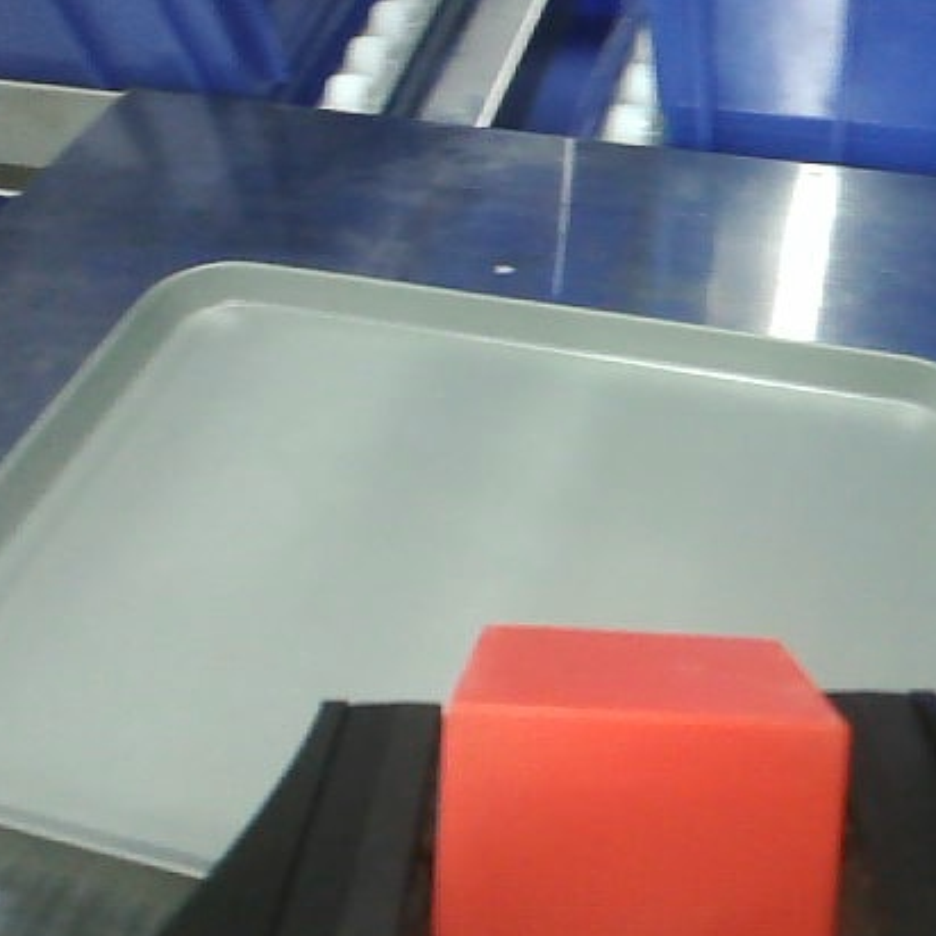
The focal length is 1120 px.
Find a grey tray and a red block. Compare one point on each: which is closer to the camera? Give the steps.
Grey tray: at (301, 478), depth ≈ 38.4 cm
Red block: at (644, 784), depth ≈ 9.2 cm
Compare the depths: 9.2 < 38.4
Answer: red block
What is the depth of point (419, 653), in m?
0.336
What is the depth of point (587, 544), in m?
0.360
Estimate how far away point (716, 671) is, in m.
0.106
